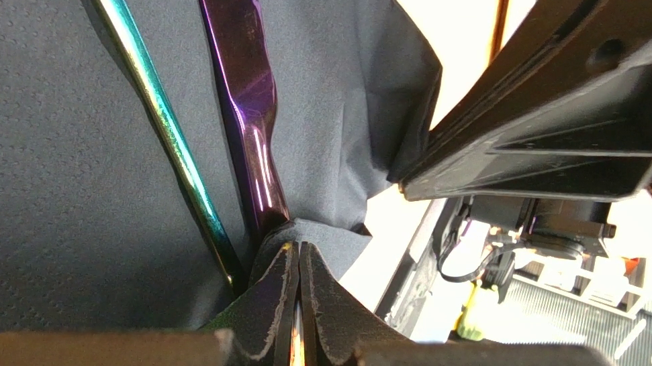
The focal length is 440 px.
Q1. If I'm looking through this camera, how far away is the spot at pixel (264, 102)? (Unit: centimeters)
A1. Approximately 12.1 cm.

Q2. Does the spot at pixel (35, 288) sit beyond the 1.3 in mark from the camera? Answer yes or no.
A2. Yes.

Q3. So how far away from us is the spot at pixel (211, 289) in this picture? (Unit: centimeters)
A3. Depth: 12.9 cm.

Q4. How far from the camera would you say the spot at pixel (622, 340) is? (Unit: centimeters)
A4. The camera is 394.3 cm from the spot at pixel (622, 340).

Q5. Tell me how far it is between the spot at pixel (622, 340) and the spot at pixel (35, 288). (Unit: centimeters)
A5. 490.1 cm

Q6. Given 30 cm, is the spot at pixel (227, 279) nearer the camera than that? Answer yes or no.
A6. Yes.

